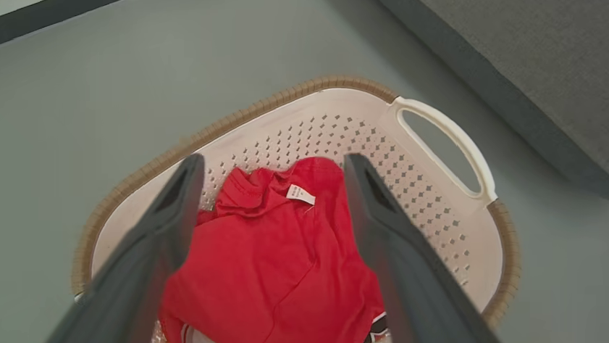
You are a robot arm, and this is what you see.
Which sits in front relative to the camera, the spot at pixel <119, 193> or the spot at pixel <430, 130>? The spot at pixel <119, 193>.
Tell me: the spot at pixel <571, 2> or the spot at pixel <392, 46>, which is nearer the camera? The spot at pixel <571, 2>.
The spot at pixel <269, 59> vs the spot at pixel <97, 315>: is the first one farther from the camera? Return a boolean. True
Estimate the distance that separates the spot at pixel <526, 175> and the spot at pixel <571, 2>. 23.8 centimetres.
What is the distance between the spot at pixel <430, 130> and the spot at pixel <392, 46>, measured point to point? 14.9 centimetres.
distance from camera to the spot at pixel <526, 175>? 48.5 centimetres.
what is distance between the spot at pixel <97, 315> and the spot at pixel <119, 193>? 21.2 centimetres.
